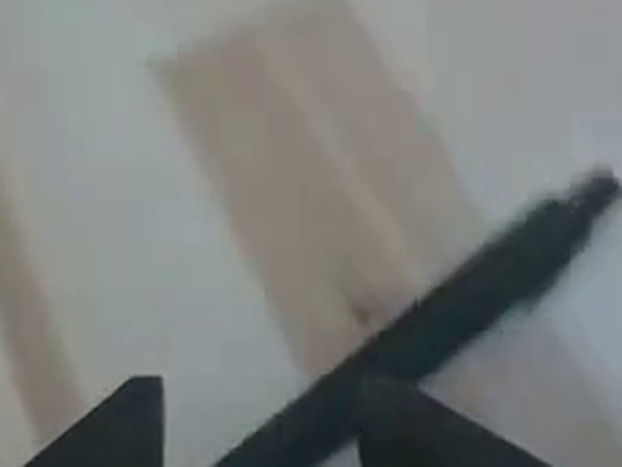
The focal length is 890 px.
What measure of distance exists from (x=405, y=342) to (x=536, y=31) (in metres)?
0.061

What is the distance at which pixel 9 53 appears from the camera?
0.539 feet

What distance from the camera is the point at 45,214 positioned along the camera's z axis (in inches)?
6.05

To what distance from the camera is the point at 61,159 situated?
157 mm

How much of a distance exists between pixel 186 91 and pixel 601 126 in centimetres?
7.1

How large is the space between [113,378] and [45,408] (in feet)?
0.041

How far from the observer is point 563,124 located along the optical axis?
0.517 ft

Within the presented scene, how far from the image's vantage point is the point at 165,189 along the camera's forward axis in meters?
0.155

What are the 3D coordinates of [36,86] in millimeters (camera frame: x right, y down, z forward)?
(-52, -28, 162)

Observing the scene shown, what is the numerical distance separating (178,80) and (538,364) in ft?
0.259

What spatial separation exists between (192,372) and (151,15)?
0.226 feet

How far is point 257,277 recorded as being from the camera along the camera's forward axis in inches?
5.89

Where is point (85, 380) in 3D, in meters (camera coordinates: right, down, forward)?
(-0.038, 0.025, 0.144)

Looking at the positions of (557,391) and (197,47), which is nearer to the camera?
(557,391)

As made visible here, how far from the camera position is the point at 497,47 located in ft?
0.533

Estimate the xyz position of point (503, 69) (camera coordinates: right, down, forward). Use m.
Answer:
(0.033, -0.028, 0.161)

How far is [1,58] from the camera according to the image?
164mm

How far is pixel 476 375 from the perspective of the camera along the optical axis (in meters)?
0.144

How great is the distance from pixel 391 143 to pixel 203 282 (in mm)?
40
